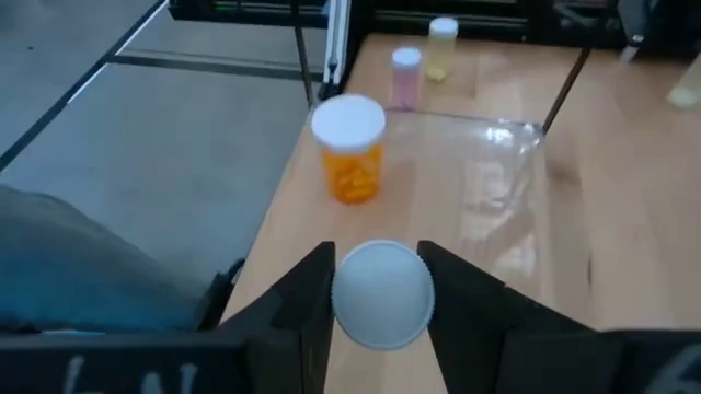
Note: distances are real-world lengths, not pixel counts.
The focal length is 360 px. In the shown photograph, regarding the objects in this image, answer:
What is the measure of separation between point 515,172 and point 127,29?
9.238ft

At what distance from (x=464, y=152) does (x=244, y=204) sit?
1141 mm

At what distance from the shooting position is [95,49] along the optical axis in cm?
217.0

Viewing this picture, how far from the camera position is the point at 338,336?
0.211 m

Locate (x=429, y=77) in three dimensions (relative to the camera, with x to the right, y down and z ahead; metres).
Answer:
(0.092, -0.137, 0.408)

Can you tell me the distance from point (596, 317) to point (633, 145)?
0.183 metres

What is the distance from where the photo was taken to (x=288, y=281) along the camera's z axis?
7.5 centimetres

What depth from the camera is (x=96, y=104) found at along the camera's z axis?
179.0cm

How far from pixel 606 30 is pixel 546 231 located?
310mm

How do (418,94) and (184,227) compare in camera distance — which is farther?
(184,227)

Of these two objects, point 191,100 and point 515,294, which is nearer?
point 515,294

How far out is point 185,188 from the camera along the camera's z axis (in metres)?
1.385

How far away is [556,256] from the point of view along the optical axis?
273 millimetres

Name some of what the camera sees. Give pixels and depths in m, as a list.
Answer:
- white-capped bottle (381, 294): 0.087 m
- orange bottle (349, 148): 0.208 m

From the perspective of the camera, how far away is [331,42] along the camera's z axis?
40.9 centimetres

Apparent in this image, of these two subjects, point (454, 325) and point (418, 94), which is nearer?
point (454, 325)

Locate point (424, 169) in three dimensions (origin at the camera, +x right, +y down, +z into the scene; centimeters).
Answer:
(5.8, -2.1, 27.7)

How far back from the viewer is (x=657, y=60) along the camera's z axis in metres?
0.389
